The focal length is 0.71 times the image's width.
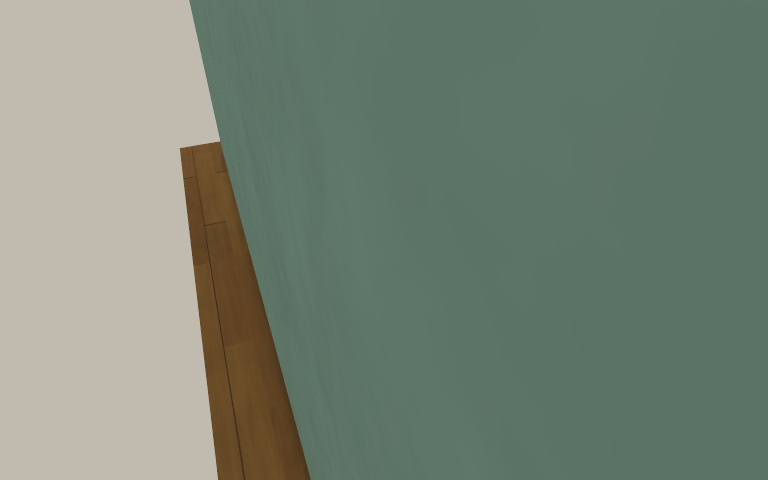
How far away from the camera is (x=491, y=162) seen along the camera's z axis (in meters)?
0.141

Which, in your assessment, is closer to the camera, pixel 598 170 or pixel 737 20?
pixel 737 20

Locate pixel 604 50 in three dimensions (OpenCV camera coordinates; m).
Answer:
(0.037, -0.032, 0.094)

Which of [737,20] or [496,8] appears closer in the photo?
[737,20]

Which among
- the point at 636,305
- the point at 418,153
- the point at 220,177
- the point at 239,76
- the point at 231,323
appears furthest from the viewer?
the point at 220,177

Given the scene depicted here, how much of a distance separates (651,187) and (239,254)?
2827 millimetres

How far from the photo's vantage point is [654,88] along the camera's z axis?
8.5cm

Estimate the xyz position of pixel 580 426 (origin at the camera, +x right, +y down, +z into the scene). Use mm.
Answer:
(45, 43, 128)

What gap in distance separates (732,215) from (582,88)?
0.036 meters

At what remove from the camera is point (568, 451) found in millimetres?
136

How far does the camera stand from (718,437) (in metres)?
0.088

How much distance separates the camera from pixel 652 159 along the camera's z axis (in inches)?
3.49

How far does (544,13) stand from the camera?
0.107 meters

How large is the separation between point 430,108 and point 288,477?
181.9cm

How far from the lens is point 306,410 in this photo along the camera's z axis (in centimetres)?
115.1

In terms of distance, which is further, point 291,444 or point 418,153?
point 291,444

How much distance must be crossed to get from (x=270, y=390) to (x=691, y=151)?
6.963 ft

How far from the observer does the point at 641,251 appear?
9.6 cm

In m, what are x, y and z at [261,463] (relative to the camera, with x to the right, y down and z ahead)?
(-0.403, 0.735, 1.817)

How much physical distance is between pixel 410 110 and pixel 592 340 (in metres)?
0.103

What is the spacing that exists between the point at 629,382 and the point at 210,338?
7.766ft

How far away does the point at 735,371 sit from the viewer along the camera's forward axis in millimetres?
82

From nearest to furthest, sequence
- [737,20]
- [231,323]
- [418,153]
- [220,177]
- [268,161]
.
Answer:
[737,20] → [418,153] → [268,161] → [231,323] → [220,177]
